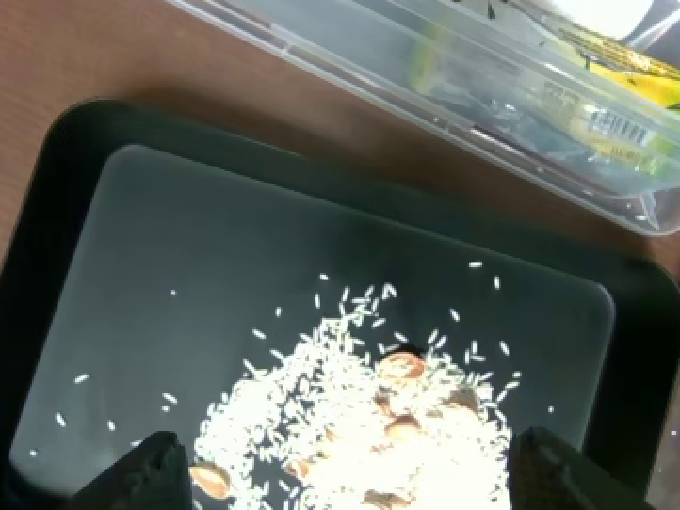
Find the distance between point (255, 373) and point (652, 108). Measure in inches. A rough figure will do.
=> 7 inches.
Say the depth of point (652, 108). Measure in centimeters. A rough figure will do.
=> 19 centimeters.
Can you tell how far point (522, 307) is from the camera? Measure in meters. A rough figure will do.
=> 0.29 meters.
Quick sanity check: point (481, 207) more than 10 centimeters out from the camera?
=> Yep.
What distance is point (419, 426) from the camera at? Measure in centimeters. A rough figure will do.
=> 27 centimeters.
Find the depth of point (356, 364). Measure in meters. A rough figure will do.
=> 0.28 meters.
